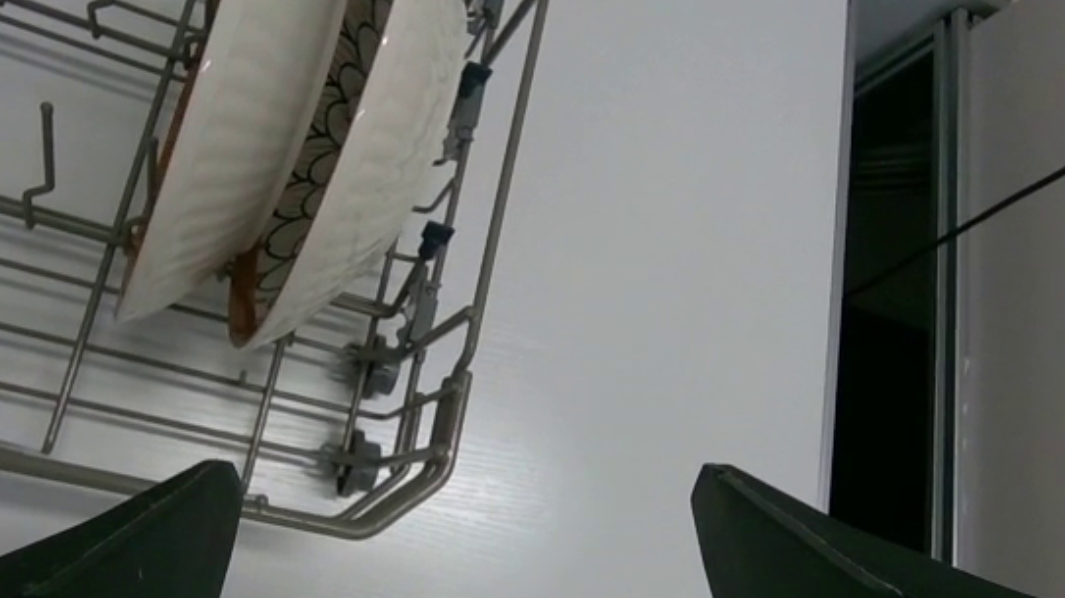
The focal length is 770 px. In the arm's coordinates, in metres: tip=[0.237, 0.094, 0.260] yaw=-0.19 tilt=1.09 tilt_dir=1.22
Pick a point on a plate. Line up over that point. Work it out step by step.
Plate: at (283, 2)
Where the gripper would land: (349, 509)
Error right in the image: about -0.035 m
Error up in the image: about 0.140 m
Image right, in the arm's axes = (cos(yaw), sin(yaw)) = (cos(-0.19), sin(-0.19)) = (0.982, -0.189)
Image up, in the arm's axes = (-sin(yaw), cos(yaw)) = (0.189, 0.982)
Move = error right * image right + error up * image up = -0.035 * (0.982, -0.189) + 0.140 * (0.189, 0.982) = (-0.008, 0.144) m
Target = tip + move = (0.237, 0.094) + (-0.008, 0.144) = (0.229, 0.238) m
Distance to move = sqrt((-0.008)^2 + 0.144^2) = 0.144 m
Lined up to begin with (within 0.02 m)? 0.144 >= 0.02, so no
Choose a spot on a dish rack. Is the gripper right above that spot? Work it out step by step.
Dish rack: at (34, 12)
Where the gripper would land: (349, 509)
Error right in the image: about -0.151 m
Error up in the image: about 0.253 m
Image right, in the arm's axes = (cos(yaw), sin(yaw)) = (cos(-0.19), sin(-0.19)) = (0.982, -0.189)
Image up, in the arm's axes = (-sin(yaw), cos(yaw)) = (0.189, 0.982)
Move = error right * image right + error up * image up = -0.151 * (0.982, -0.189) + 0.253 * (0.189, 0.982) = (-0.100, 0.277) m
Target = tip + move = (0.237, 0.094) + (-0.100, 0.277) = (0.137, 0.371) m
Distance to move = sqrt((-0.100)^2 + 0.277^2) = 0.294 m
Lined up (within 0.02 m)? 0.294 >= 0.02, so no
